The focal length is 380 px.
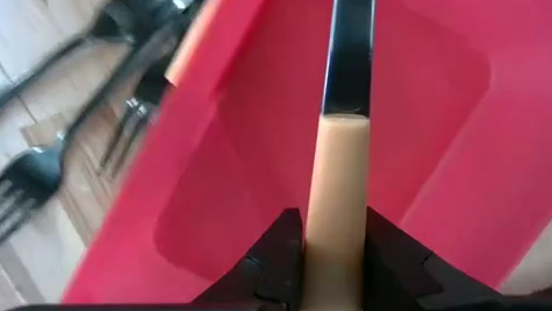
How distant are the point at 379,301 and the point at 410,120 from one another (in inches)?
4.90

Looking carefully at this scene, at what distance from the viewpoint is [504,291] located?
20.0 centimetres

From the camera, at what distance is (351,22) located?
0.288 ft

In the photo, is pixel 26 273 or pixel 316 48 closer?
pixel 316 48

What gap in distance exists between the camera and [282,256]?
0.241 feet

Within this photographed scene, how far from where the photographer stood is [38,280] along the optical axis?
19.2 centimetres

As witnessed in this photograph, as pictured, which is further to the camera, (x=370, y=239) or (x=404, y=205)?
(x=404, y=205)

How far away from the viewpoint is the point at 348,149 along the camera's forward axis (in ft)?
0.271

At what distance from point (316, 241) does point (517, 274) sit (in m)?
0.176

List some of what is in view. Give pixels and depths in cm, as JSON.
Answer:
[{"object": "fork", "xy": [338, 183], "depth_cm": 8.2}, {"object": "tray", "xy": [522, 124], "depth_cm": 17.9}]

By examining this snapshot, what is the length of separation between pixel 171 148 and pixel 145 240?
0.049 meters

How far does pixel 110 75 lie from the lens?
17.4cm

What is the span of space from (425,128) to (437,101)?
0.045ft

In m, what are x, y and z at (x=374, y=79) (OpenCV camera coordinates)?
(0.046, -0.035, 0.174)

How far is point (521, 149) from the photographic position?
0.179 m

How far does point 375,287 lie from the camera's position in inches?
2.92

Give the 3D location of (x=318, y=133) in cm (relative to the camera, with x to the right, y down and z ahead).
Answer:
(1.0, -0.5, 8.6)
